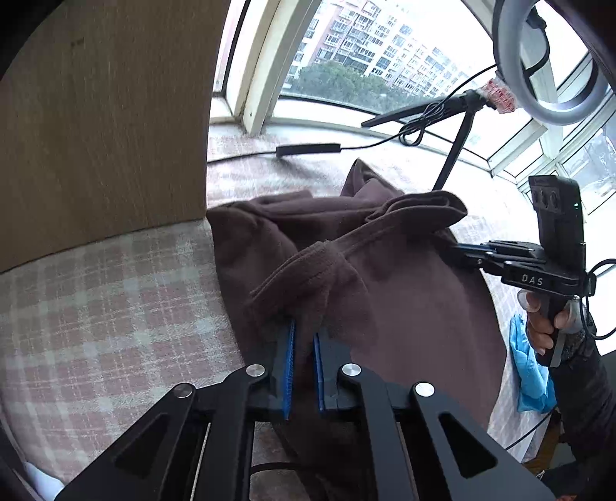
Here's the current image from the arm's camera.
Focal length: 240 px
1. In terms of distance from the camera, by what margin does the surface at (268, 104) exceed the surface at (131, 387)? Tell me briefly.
Roughly 9.9 cm farther from the camera.
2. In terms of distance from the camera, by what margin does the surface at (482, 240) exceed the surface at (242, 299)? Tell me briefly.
Roughly 20.2 cm farther from the camera.
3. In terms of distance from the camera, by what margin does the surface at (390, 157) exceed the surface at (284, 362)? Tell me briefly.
Roughly 24.0 cm farther from the camera.
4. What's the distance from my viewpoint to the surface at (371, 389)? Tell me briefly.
6.3 cm from the camera.
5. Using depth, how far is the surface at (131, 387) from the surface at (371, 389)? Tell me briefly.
About 15.0 cm apart.
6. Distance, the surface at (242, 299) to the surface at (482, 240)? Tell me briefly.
42.0 cm or so.
